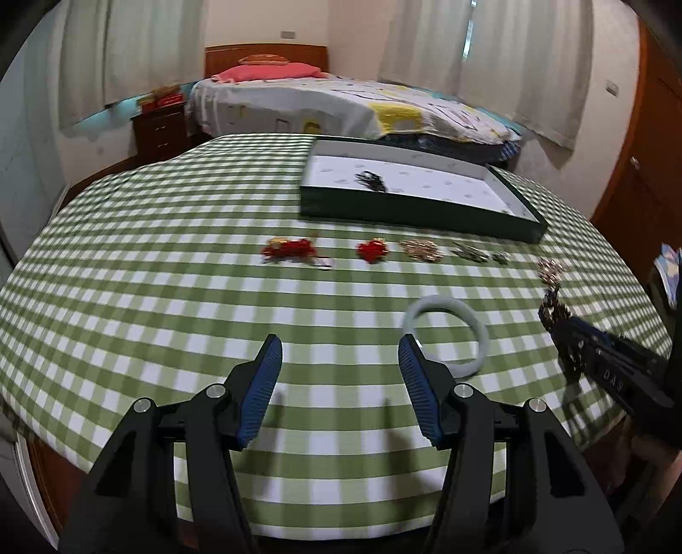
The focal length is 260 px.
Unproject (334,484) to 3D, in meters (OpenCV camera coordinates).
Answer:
(-0.003, 0.108, 0.103)

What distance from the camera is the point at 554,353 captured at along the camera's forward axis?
170mm

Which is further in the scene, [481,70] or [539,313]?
[481,70]

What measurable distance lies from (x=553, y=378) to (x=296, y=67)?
8.172 ft

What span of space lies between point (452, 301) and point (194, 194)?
32.7cm

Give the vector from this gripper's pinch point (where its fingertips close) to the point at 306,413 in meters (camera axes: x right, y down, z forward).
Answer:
(-0.019, 0.043, 0.002)

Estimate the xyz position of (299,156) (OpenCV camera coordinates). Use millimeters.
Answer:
(-70, -200, 410)

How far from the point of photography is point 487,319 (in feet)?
0.635

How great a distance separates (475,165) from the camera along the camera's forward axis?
42.0 cm

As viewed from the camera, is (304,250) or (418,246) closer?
(304,250)

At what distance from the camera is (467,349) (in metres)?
0.172

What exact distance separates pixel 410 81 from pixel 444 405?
230.8cm

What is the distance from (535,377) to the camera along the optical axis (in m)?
0.153

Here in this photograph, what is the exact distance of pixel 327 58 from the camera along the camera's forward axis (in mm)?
2196

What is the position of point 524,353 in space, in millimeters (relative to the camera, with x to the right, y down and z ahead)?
(150, 64, 170)

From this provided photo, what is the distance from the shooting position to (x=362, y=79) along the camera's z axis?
205.8 cm

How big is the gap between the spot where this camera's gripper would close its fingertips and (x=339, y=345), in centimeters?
3.9

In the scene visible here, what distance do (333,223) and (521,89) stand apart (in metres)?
1.792

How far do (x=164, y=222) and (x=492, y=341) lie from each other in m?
0.349

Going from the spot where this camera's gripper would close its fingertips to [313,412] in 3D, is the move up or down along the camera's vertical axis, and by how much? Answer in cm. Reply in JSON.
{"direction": "down", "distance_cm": 4.3}

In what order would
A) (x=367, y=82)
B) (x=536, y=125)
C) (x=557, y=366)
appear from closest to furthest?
(x=557, y=366), (x=536, y=125), (x=367, y=82)

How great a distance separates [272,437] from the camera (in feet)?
0.392

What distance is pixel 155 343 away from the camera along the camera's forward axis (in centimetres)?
14.7

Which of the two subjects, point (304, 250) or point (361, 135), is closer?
point (304, 250)

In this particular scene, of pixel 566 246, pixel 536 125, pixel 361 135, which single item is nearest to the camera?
pixel 566 246

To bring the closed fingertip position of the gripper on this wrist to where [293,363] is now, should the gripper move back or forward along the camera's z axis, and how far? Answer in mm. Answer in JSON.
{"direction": "forward", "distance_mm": 25}

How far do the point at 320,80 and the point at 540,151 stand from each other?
1.643m
